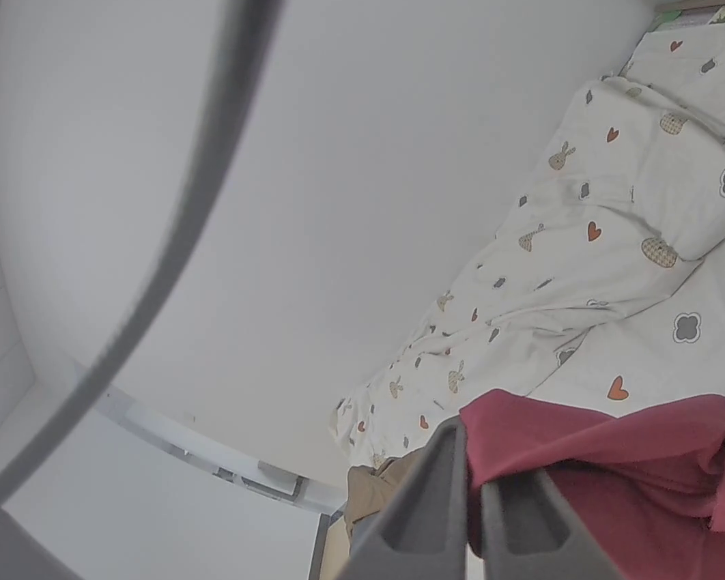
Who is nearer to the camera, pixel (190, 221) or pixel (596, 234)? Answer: Pixel (596, 234) is closest.
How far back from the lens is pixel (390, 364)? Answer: Looks like 144.8 cm.
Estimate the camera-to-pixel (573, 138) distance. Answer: I'd estimate 73.4 cm.
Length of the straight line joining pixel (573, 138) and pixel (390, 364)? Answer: About 107.3 cm.
